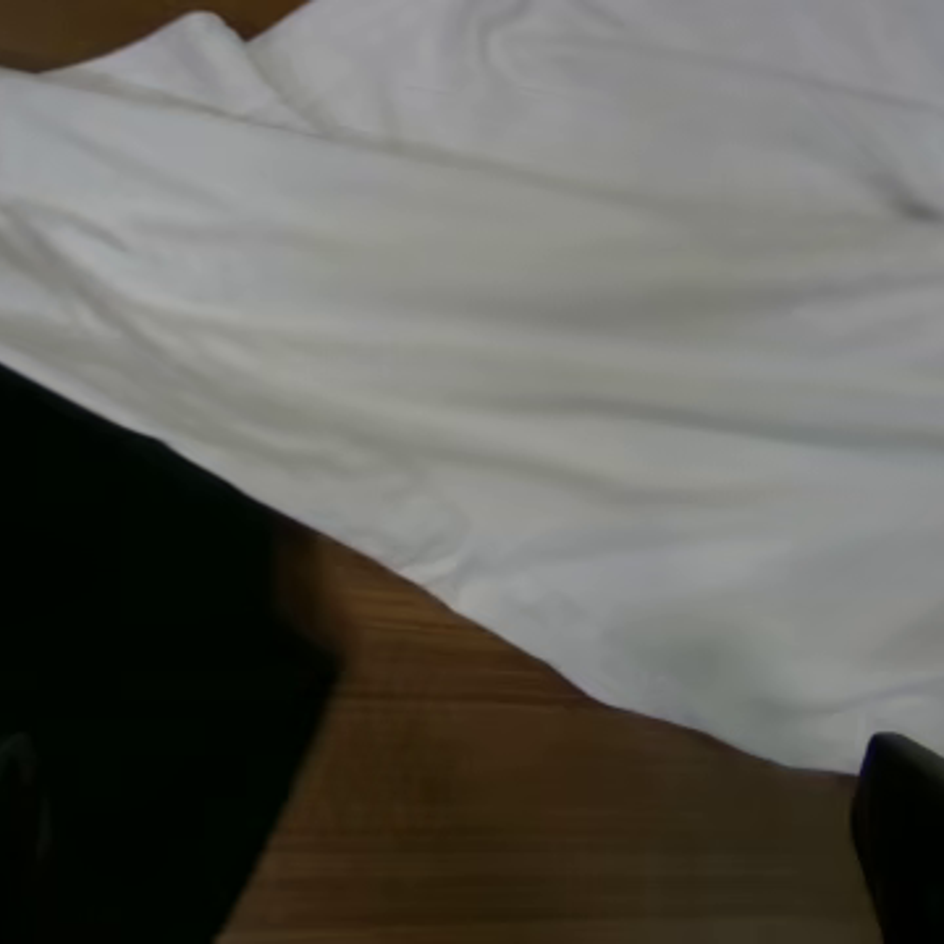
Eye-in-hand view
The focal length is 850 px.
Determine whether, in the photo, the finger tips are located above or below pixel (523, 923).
above
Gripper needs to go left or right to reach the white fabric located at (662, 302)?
right
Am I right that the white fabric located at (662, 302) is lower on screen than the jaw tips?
no
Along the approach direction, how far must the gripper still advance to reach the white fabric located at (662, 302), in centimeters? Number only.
22.2
